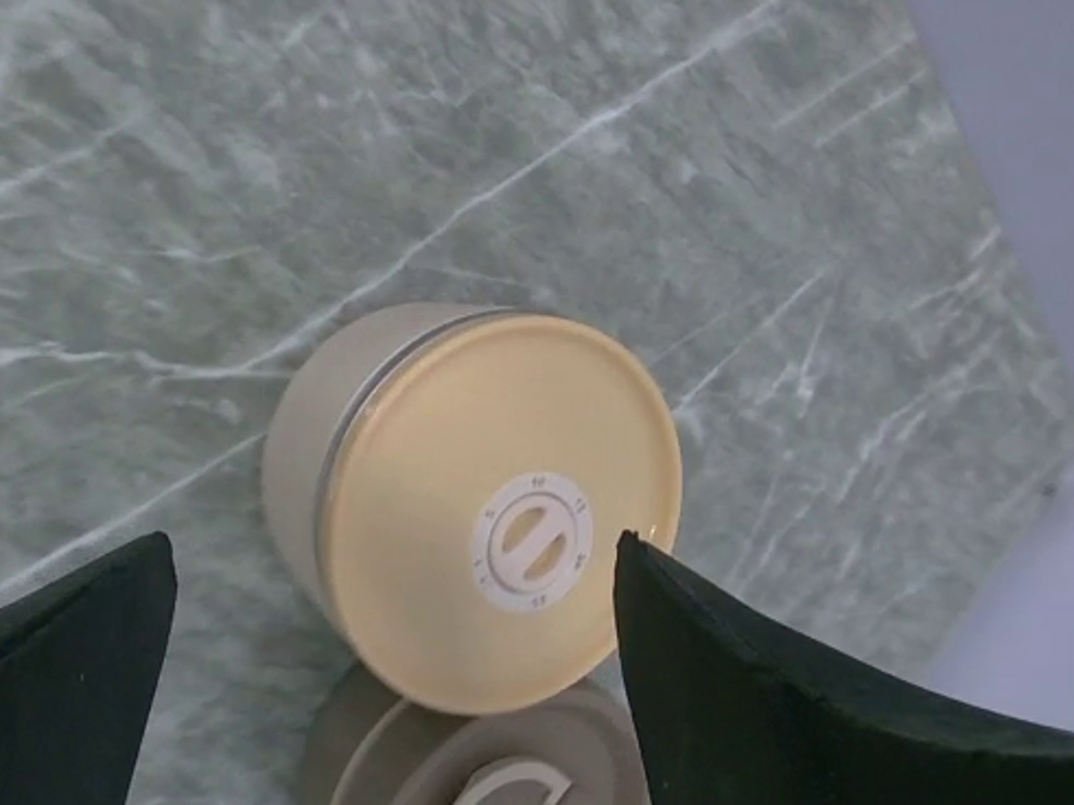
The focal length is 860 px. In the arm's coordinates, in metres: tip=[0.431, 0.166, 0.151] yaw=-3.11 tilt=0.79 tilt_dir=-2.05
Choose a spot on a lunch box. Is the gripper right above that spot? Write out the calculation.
Lunch box: pixel (469, 510)
Where the gripper would land: (216, 427)
Gap right in the picture ≈ 0.053 m
Gap up in the picture ≈ -0.017 m
Picture right, in the arm's axes = (cos(yaw), sin(yaw)) = (cos(-3.11), sin(-3.11)) = (-1.000, -0.032)
Picture up, in the arm's axes = (-sin(yaw), cos(yaw)) = (0.032, -1.000)
Move = gap right × picture right + gap up × picture up = 0.053 × (-1.000, -0.032) + (-0.017) × (0.032, -1.000) = (-0.054, 0.015) m
New position = tip + move = (0.431, 0.166) + (-0.054, 0.015) = (0.377, 0.181) m
Length of the move = √((-0.054)² + 0.015²) = 0.056 m
Lined up (within 0.02 m)? 0.056 ≥ 0.02, so no
